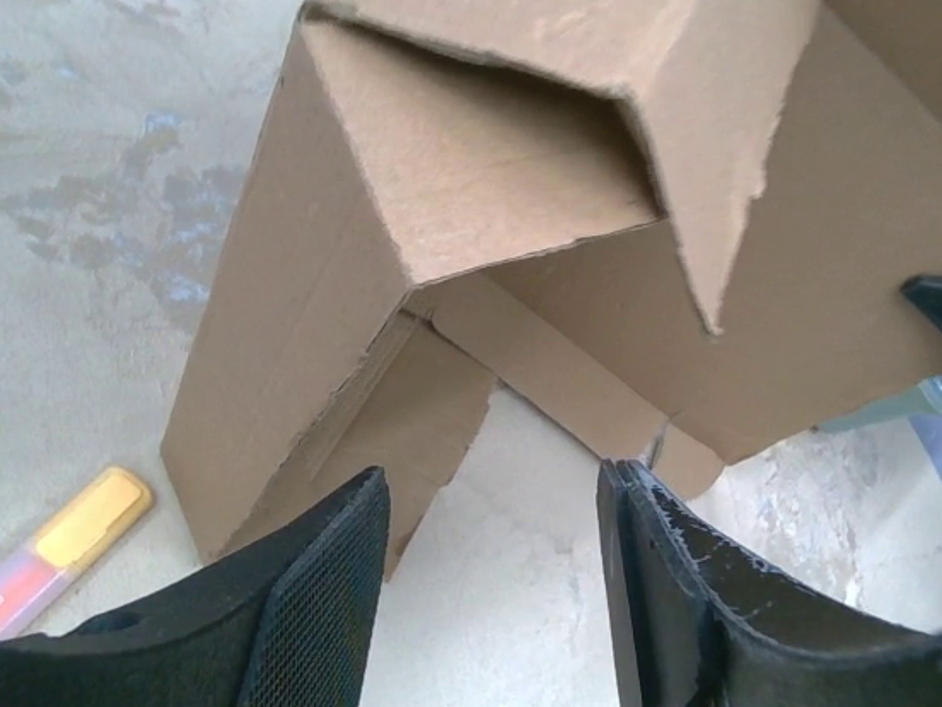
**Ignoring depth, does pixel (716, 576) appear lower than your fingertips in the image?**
Yes.

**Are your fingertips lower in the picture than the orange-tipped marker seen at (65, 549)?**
No.

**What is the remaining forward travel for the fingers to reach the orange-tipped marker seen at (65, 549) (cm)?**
5.0cm.

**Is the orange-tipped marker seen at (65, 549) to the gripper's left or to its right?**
Left.

